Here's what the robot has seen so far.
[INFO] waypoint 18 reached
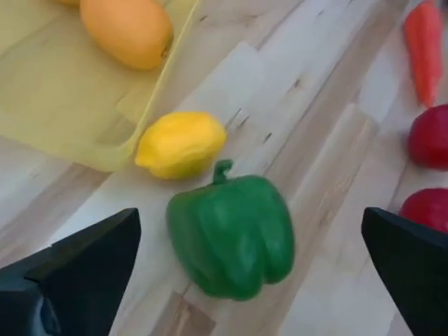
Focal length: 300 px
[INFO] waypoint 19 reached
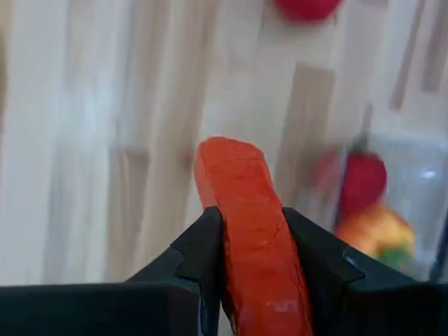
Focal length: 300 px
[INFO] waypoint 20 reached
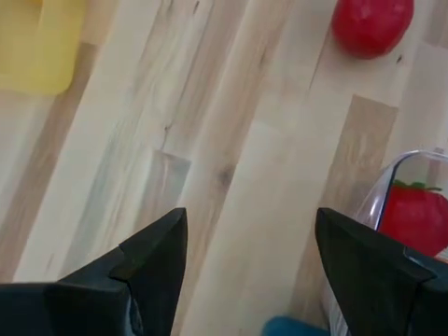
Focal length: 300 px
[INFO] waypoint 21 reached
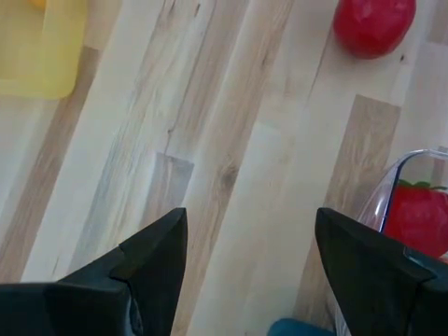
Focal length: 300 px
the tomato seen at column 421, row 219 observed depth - 222mm
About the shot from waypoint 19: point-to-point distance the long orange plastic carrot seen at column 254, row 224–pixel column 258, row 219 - 2mm
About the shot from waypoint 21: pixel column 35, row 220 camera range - 307mm
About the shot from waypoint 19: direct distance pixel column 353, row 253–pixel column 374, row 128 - 310mm
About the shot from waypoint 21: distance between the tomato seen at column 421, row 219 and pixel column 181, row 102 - 234mm
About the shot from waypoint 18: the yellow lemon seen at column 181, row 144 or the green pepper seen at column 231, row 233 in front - the green pepper
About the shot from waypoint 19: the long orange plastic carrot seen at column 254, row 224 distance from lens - 90mm
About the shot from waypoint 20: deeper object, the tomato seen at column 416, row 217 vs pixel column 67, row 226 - pixel column 67, row 226
